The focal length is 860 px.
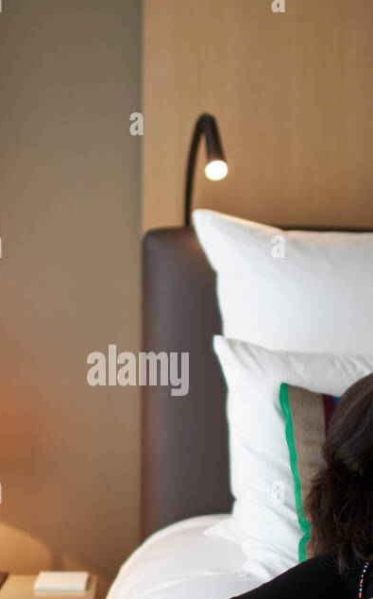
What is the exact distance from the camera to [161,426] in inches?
80.3

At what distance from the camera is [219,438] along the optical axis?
2017 mm

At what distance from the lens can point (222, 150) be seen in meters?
2.14

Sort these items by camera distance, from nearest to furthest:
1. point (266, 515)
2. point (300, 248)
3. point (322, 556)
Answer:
1. point (322, 556)
2. point (266, 515)
3. point (300, 248)

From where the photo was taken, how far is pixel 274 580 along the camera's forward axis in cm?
119

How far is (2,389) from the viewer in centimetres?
220

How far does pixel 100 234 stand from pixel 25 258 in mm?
207

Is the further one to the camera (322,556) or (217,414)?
(217,414)

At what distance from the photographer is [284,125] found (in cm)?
226

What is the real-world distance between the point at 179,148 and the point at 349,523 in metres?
1.21

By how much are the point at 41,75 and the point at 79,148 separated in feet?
0.70

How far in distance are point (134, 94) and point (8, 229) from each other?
18.8 inches

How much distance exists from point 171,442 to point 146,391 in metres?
0.15

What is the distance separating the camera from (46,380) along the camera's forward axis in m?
2.22

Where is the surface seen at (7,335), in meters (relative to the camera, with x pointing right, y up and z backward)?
(-0.47, -0.10, -2.22)

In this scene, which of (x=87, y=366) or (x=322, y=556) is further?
(x=87, y=366)

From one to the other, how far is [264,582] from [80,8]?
1.61 metres

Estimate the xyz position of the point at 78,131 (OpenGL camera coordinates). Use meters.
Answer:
(-0.28, 0.43, -2.31)

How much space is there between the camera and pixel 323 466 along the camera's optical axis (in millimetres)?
1492

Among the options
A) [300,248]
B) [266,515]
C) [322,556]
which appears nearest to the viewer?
[322,556]

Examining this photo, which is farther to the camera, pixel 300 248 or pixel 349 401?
pixel 300 248

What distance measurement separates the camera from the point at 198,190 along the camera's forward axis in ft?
7.30

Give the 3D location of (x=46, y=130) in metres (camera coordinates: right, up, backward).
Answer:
(-0.37, 0.43, -2.30)
